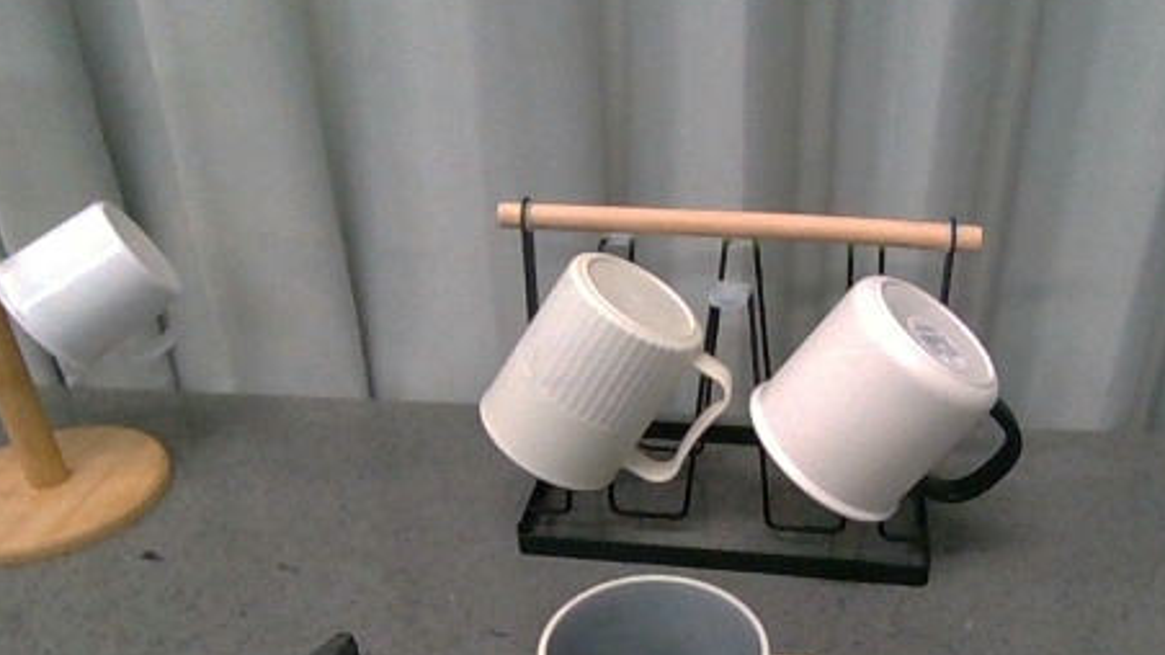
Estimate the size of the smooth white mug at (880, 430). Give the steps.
Real size ≈ 11.2 cm
Endpoints: (815, 499), (973, 333)
Size in the image = √((973 - 815)² + (499 - 333)²) = 229 px
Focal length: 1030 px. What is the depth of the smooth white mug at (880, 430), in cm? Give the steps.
Depth = focal length × real size / size in the image = 1030 × 11.2 / 229 = 50.4 cm
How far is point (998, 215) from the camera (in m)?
0.66
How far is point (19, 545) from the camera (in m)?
0.56
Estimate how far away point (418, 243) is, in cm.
66.6
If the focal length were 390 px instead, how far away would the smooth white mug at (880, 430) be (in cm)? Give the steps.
Depth = focal length × real size / size in the image = 390 × 11.2 / 229 = 19.1 cm
